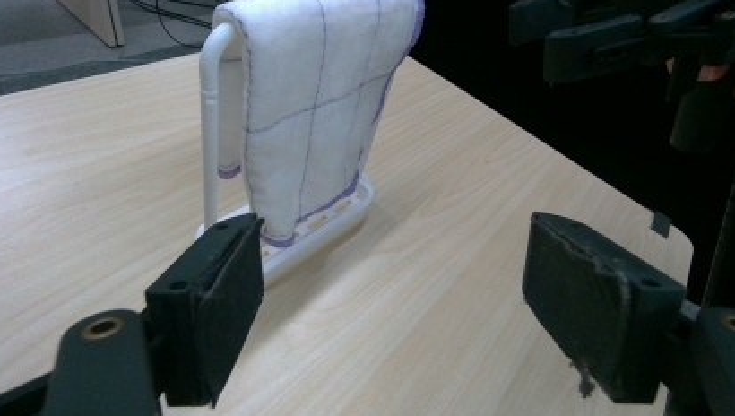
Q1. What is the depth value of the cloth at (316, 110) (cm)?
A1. 21.3

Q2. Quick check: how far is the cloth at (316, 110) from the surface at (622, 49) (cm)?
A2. 15.1

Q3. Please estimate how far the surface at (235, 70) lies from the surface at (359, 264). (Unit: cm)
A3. 19.9

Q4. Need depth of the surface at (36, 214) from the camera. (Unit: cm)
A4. 28.4

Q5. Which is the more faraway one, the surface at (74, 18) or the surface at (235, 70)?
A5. surface at (74, 18)

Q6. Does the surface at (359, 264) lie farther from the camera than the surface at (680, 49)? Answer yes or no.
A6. yes

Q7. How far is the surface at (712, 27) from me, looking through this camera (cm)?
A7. 17.4

